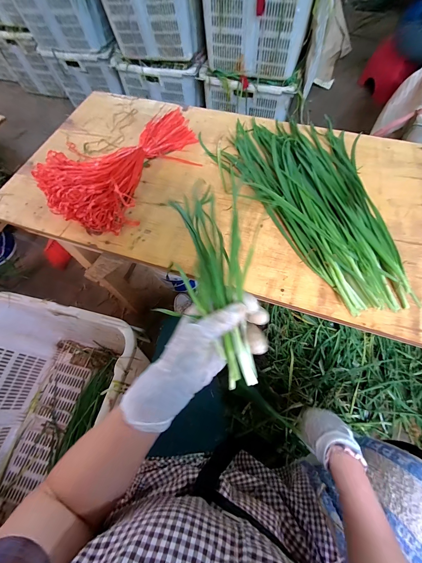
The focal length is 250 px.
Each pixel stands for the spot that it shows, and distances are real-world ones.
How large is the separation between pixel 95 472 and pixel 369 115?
2408 millimetres

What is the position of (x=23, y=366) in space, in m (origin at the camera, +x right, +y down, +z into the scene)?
(-0.650, 0.295, 0.868)

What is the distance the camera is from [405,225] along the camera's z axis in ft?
1.487

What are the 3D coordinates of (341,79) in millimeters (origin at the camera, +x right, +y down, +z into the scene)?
(1016, -1577, 1951)

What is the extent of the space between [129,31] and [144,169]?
1.281 metres

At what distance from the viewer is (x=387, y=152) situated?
0.543 metres

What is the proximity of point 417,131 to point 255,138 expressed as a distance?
0.979m

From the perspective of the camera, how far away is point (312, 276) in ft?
1.354

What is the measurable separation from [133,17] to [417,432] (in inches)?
82.96

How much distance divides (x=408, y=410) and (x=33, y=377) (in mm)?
1326

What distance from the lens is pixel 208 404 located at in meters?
0.489

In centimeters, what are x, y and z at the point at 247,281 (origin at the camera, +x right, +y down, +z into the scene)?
(6.0, 0.0, 41.0)

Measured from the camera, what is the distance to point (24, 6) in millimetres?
1348

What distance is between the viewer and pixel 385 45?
159.4 centimetres

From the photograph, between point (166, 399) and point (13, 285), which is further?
point (13, 285)

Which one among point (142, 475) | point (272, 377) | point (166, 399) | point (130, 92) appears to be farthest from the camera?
point (130, 92)

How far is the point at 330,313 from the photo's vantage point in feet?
1.259

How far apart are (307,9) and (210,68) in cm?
46.3

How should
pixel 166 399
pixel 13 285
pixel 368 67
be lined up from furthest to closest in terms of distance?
pixel 368 67 > pixel 13 285 > pixel 166 399

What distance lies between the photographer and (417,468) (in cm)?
43.5

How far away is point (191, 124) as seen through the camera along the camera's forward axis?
2.014 feet

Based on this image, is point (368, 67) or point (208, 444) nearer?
point (208, 444)

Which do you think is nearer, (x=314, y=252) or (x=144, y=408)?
(x=144, y=408)
